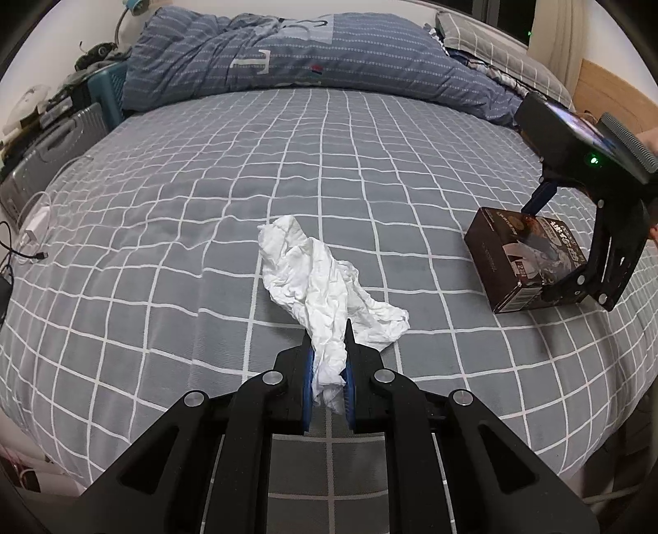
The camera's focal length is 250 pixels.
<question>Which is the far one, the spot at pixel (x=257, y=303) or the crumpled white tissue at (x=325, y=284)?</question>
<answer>spot at pixel (x=257, y=303)</answer>
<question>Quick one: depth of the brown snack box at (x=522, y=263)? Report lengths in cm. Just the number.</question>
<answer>15.5</answer>
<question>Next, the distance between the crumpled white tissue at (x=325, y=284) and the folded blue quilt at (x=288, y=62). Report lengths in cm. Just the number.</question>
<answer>75.8</answer>
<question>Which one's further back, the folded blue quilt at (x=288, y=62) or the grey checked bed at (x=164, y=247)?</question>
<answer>folded blue quilt</answer>
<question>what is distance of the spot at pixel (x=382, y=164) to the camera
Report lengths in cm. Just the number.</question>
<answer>31.4</answer>
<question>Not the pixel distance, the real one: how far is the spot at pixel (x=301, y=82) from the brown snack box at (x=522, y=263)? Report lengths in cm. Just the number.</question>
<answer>76.7</answer>
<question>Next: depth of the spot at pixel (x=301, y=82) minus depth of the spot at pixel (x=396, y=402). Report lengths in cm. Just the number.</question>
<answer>55.4</answer>
